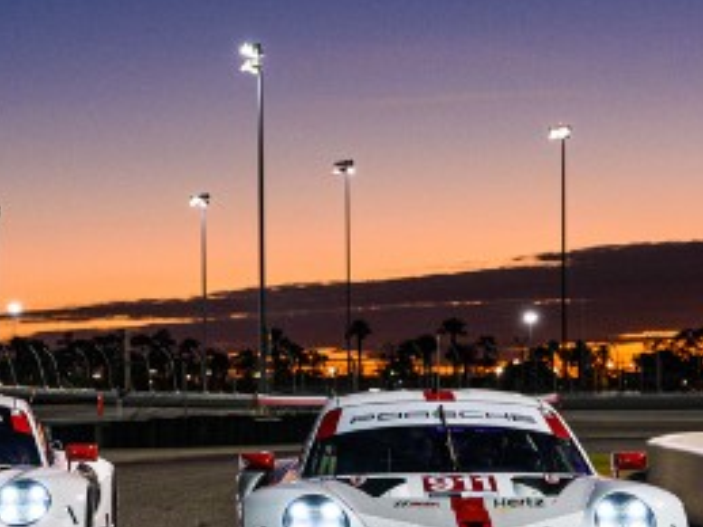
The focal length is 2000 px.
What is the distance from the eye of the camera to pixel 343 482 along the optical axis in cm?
946

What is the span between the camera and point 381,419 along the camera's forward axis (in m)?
10.4

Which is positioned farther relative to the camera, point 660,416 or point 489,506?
point 660,416

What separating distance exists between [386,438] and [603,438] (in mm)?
37590

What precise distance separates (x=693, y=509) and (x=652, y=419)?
1827 inches

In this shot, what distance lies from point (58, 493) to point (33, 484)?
17 centimetres

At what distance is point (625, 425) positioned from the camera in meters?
60.2

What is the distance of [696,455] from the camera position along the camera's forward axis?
19442 mm

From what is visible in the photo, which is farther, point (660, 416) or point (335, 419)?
point (660, 416)

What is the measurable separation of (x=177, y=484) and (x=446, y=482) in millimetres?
17313

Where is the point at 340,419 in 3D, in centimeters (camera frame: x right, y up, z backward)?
(-6, -82, -1048)

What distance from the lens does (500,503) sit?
353 inches

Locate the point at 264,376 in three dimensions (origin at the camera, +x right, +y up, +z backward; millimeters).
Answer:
(-2359, -3063, -54150)

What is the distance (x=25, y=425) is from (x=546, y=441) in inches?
124

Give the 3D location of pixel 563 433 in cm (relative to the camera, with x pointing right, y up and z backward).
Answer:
(109, -88, -1040)

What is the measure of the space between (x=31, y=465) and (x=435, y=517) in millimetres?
3268

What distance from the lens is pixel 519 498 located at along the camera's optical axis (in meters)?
9.08

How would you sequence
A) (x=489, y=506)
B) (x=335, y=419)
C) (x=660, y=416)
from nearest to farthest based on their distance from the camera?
1. (x=489, y=506)
2. (x=335, y=419)
3. (x=660, y=416)

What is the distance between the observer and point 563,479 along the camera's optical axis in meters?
9.60

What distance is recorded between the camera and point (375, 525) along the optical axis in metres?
8.79

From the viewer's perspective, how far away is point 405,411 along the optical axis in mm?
10510

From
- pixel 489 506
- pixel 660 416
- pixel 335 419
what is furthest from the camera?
pixel 660 416
